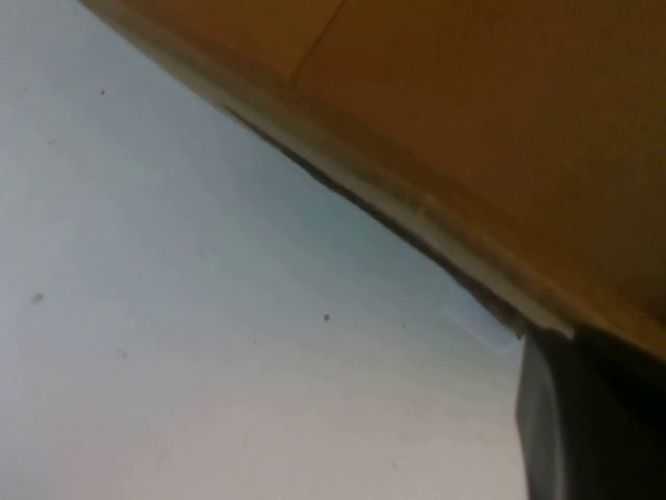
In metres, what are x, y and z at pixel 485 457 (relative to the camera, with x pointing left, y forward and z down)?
(-0.087, 0.341, 0.108)

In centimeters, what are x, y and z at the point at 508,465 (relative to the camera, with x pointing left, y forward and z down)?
(-9.8, 33.7, 11.1)

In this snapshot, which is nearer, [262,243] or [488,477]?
[488,477]

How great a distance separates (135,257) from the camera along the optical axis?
1.406 ft

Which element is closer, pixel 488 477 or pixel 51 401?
pixel 488 477

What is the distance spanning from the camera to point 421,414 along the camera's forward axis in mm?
355

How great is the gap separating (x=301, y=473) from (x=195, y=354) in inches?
3.90

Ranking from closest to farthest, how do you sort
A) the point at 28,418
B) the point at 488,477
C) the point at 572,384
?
the point at 572,384
the point at 488,477
the point at 28,418

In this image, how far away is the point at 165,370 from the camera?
15.54 inches

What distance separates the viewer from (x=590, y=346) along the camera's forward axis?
10.0 centimetres

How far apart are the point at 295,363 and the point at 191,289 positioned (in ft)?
0.286

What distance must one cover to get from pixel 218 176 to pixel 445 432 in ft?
0.742

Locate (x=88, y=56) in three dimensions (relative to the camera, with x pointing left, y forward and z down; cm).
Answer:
(18.3, 49.4, -15.6)

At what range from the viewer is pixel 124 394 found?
0.394 metres

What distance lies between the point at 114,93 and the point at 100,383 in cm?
22.0

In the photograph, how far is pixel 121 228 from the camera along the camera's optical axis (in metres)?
0.438

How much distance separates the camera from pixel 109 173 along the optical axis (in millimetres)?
456

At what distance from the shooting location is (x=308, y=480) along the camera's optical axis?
1.166 ft

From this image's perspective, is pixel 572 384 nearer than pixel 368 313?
Yes

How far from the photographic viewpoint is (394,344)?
1.220 ft

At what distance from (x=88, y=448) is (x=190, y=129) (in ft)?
0.738

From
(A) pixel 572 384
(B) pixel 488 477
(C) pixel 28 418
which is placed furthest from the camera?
(C) pixel 28 418

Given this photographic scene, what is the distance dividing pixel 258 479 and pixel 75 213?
0.229 meters
